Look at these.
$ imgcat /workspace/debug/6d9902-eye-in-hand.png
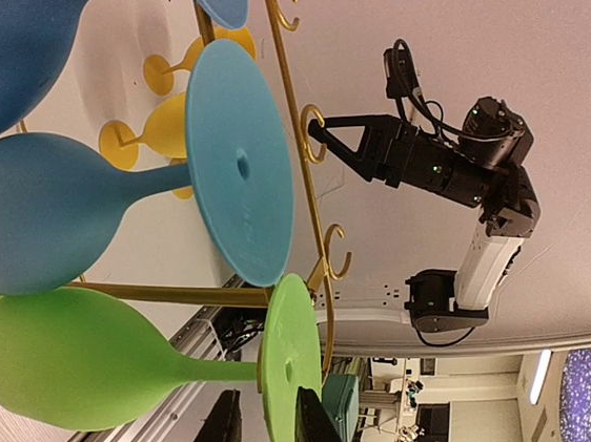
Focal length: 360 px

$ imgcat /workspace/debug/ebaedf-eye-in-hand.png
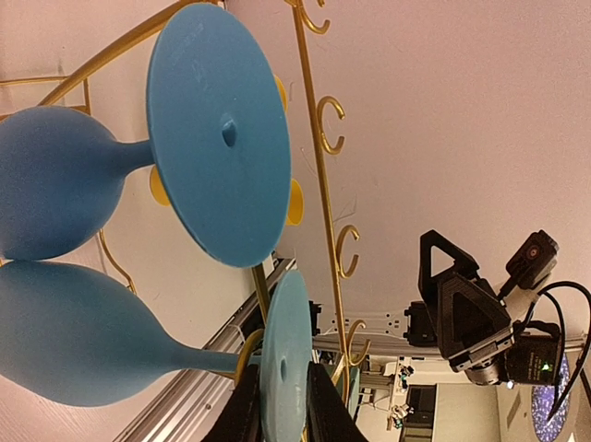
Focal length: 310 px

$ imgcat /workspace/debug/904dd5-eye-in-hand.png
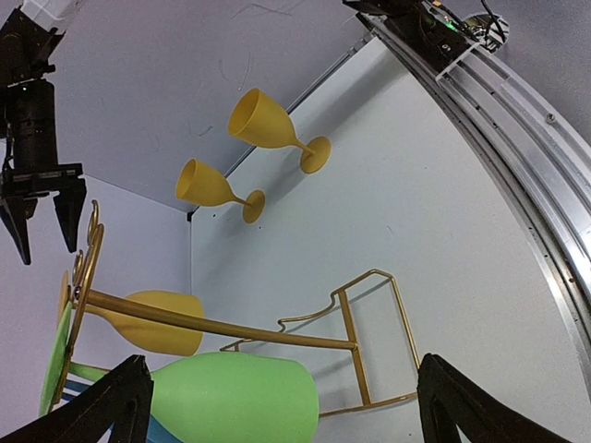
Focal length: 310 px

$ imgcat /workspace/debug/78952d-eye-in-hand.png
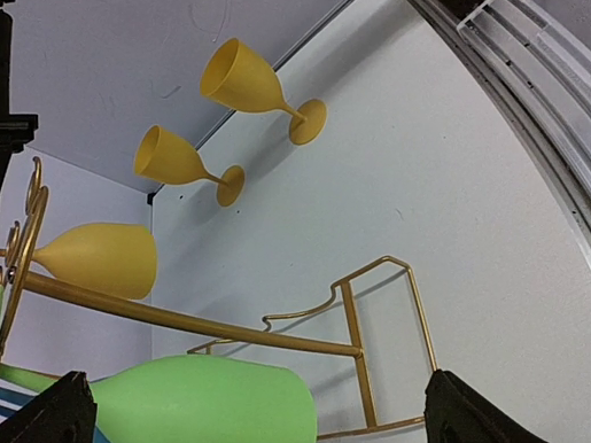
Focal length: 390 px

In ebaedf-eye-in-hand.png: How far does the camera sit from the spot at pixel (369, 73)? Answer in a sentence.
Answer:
It's about 623 mm away.
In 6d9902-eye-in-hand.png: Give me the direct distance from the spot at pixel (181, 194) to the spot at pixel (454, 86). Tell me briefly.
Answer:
About 538 mm apart.
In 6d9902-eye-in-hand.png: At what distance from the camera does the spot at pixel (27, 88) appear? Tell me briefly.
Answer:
About 109 mm.
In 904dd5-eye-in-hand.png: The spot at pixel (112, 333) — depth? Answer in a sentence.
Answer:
The camera is 603 mm from the spot at pixel (112, 333).
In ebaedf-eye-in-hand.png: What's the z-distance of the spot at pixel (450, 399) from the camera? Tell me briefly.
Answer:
Close to 4077 mm.
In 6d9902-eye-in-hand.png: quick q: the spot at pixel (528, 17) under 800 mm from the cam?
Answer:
Yes
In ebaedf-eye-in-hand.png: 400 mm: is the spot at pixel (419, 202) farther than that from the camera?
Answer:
Yes
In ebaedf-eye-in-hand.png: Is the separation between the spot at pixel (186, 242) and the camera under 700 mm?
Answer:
Yes
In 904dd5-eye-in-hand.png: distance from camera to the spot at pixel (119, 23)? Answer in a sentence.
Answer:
It's about 490 mm away.
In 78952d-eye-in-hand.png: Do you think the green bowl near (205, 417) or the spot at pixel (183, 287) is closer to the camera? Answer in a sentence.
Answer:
The green bowl near (205, 417) is the nearer one.
